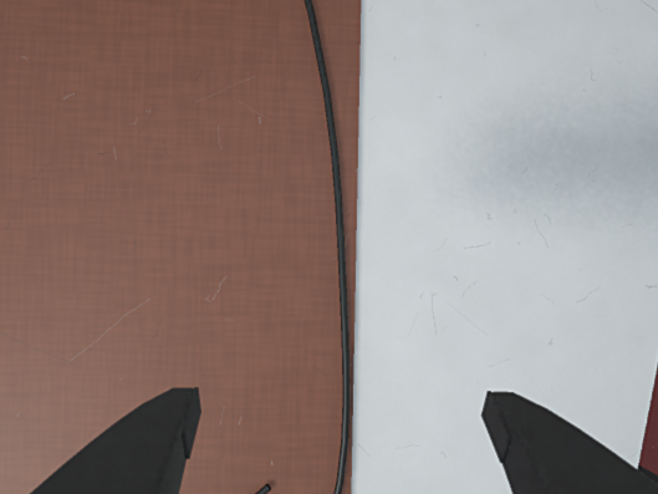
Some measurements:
Operator: What distance is there between pixel <233, 418> and pixel <90, 80>? Measure in cm.
Robot: 19.6
Operator: How far from the camera would you say pixel <233, 418> is? Measure in cm.
Robot: 25.9
Operator: For this image, determine the depth of pixel <205, 361>. Measure in cm.
Robot: 25.9
Operator: how about pixel <519, 265>, is it farther than 10 centimeters from the camera
Write 1 for yes and 0 for no.
Robot: 1
Operator: i need the depth for pixel <590, 274>
Measure in cm.
Robot: 28.6
Operator: Please estimate how far pixel <519, 265> lies from pixel <205, 361>. Measure in cm.
Robot: 18.2
Operator: What's the depth of pixel <90, 80> in this frame? Measure in cm.
Robot: 25.7
